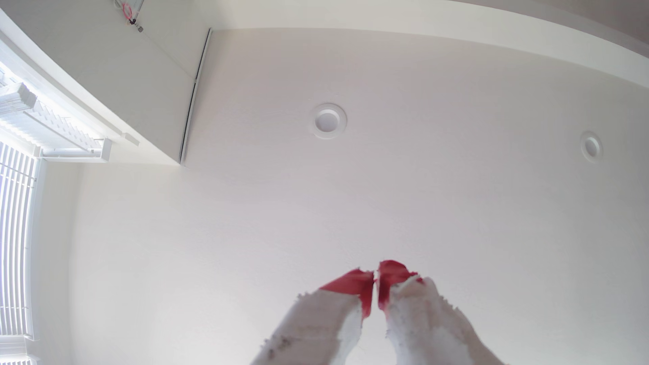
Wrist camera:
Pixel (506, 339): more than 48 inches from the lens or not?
no
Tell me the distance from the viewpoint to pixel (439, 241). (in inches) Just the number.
36.5
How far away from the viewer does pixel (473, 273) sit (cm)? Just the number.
90.9
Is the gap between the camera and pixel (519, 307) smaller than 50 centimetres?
no
